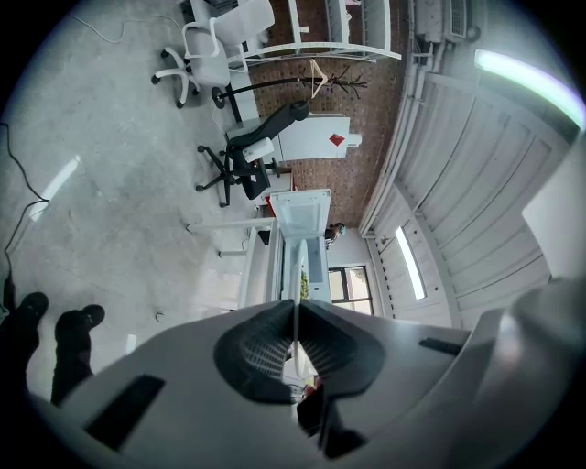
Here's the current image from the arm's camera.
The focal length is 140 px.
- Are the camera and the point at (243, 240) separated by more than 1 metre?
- yes
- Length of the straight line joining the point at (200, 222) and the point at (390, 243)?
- Approximately 3.38 metres.
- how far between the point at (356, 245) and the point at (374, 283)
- Approximately 1.08 metres.
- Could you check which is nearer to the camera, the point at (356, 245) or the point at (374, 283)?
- The point at (374, 283) is closer to the camera.
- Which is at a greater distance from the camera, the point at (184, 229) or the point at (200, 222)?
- The point at (200, 222), it's more distant.
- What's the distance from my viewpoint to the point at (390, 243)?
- 2.69 metres.
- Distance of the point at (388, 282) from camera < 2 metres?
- no
